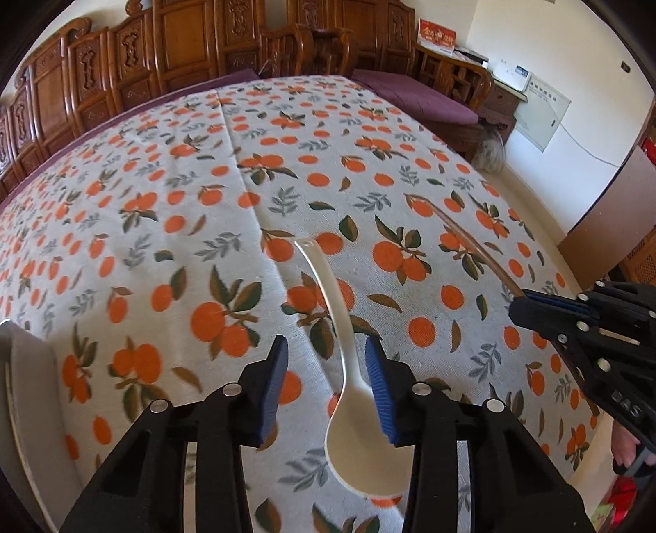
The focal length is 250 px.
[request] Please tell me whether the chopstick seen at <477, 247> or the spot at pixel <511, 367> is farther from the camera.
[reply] the chopstick seen at <477, 247>
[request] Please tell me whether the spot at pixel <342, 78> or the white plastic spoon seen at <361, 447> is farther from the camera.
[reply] the spot at pixel <342, 78>
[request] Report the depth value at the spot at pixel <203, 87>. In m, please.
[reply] 0.668 m
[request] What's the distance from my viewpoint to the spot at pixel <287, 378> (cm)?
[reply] 13.7 cm
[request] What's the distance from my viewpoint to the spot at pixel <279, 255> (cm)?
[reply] 18.0 cm
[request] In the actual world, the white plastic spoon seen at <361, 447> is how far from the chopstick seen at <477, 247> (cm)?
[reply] 19.9 cm
